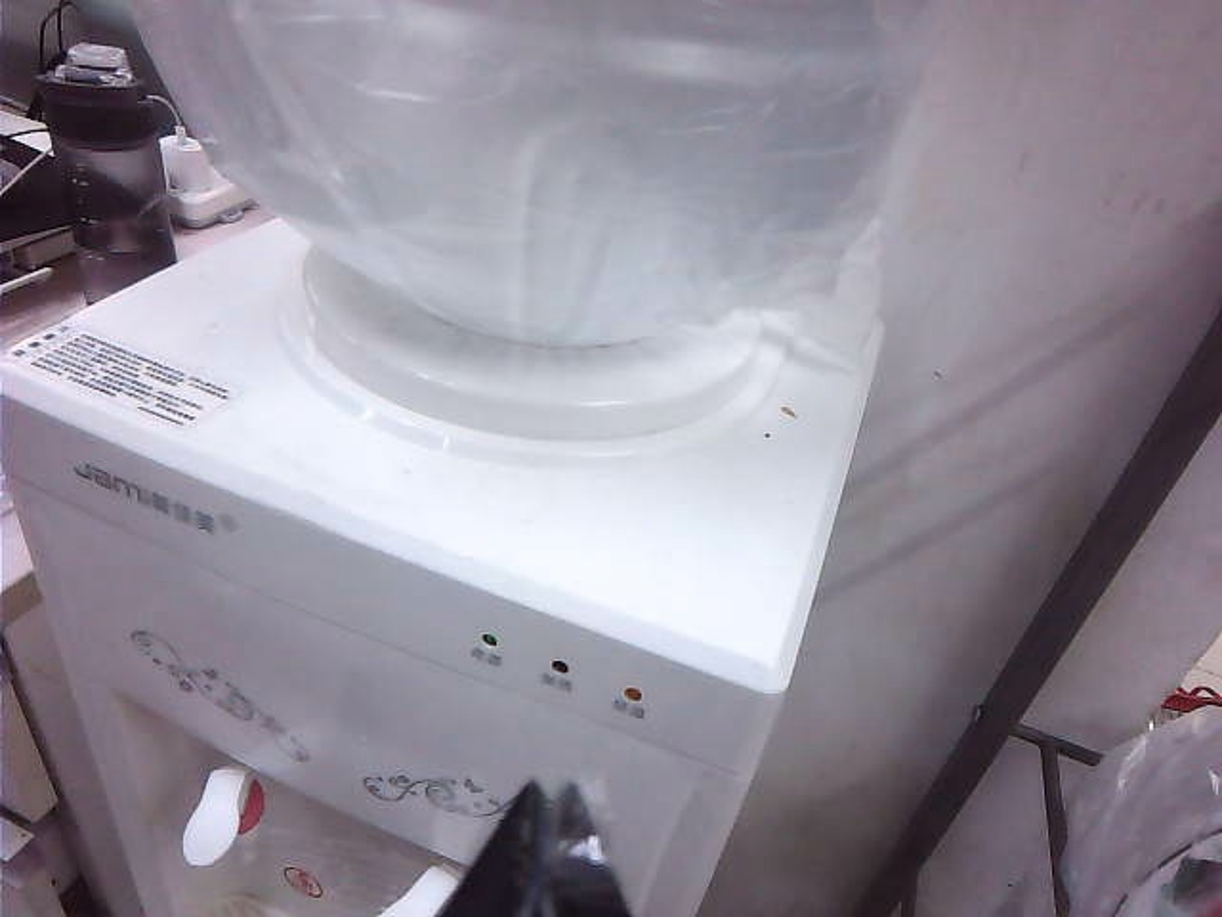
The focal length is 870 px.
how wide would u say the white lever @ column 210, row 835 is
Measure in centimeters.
1.8 cm
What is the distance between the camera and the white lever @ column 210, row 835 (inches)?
13.6 in
